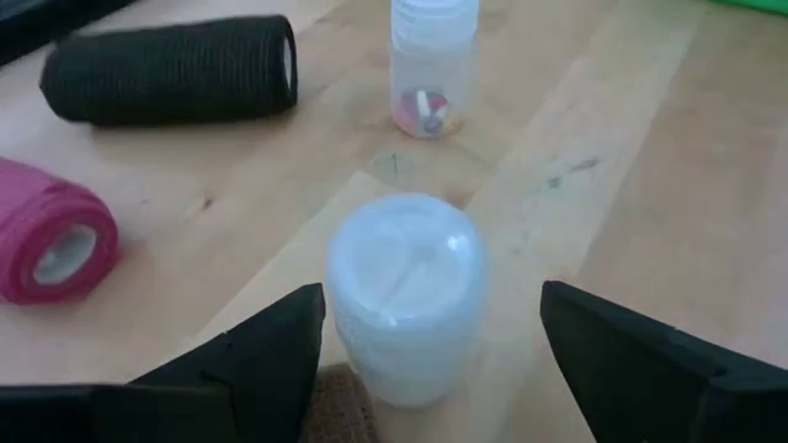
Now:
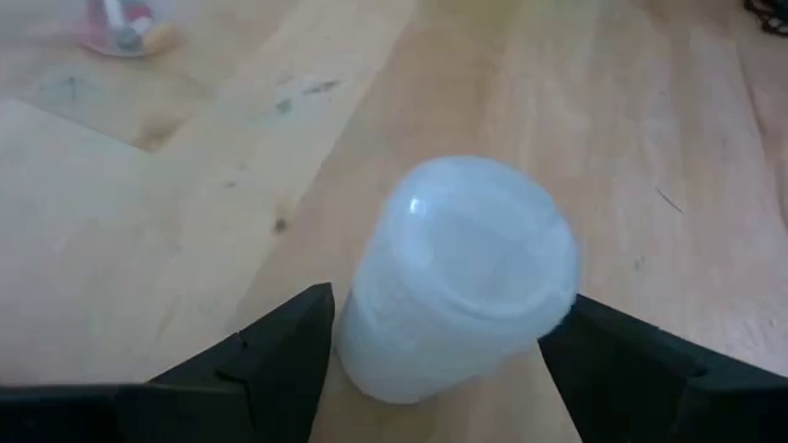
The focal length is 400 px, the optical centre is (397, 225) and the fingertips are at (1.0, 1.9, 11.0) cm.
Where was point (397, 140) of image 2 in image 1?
[664, 218]
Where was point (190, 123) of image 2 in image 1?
[479, 194]
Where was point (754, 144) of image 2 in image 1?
out of view
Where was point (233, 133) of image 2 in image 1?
[514, 205]
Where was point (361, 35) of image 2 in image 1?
[618, 113]
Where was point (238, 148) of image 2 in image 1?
[519, 218]
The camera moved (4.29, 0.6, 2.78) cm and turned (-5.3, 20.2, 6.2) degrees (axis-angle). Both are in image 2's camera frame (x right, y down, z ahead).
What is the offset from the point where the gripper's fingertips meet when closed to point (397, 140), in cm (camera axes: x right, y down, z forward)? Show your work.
Same point in image 1: (664, 218)
Lens distortion: small
Corrected for the turn = (664, 218) rotated by (5.3, -20.2, -6.2) degrees = (491, 166)
Disparity in x = 491 − 397 = 94 px
Pixels from centre = 491 − 397 = 94 px
Depth = (focal length × move right − pixels from centre × move ahead) / disparity = (400 × 4.29 − 94 × 2.78) / 94 = (1716 − 261.32) / 94 = 1454.68 / 94 = 15.5 cm
Right of the camera = (x − centre x) × depth / focal length = (397 − 397) × 15.5 / 400 = 0.0 cm
Down from the camera = (y − centre y) × depth / focal length = (140 − 225) × 15.5 / 400 = -3.3 cm
Offset = (right, down, depth) − fingertips = (0.0, -3.3, 15.5) − (1.0, 1.9, 11.0) = (-1.0, -5.2, 4.5) cm
Would the fingertips close on that exact spot? no
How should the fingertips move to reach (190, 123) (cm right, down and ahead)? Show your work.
Same point in image 1: (479, 194)
Lens distortion: small
Corrected for the turn = (479, 194) rotated by (5.3, -20.2, -6.2) degrees = (331, 155)
Disparity in x = 331 − 190 = 141 px
Pixels from centre = 331 − 397 = -66 px
Depth = (focal length × move right − pixels from centre × move ahead) / disparity = (400 × 4.29 − (-66) × 2.78) / 141 = (1716 − (-183.48)) / 141 = 1899.48 / 141 = 13.5 cm
Right of the camera = (x − centre x) × depth / focal length = (190 − 397) × 13.5 / 400 = -7.0 cm
Down from the camera = (y − centre y) × depth / focal length = (123 − 225) × 13.5 / 400 = -3.4 cm
Offset = (right, down, depth) − fingertips = (-7.0, -3.4, 13.5) − (1.0, 1.9, 11.0) = (-8.0, -5.3, 2.5) cm
Would the fingertips close on that exact spot? no
